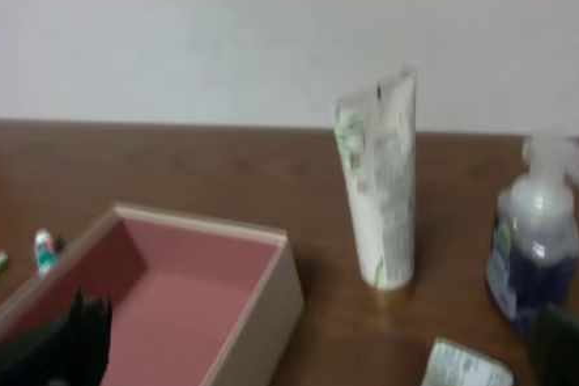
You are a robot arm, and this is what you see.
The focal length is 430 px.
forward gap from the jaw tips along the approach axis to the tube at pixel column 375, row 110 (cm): 20.8
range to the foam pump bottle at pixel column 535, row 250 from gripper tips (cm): 25.2
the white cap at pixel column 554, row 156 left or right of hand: right
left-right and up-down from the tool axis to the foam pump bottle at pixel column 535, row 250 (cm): right 15.1 / down 9.7
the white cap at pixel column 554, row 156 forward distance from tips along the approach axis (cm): 18.5
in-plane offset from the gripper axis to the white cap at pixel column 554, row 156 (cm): right 15.3 / down 2.9
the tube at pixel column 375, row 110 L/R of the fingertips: right
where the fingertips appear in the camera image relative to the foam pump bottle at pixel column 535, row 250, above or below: below
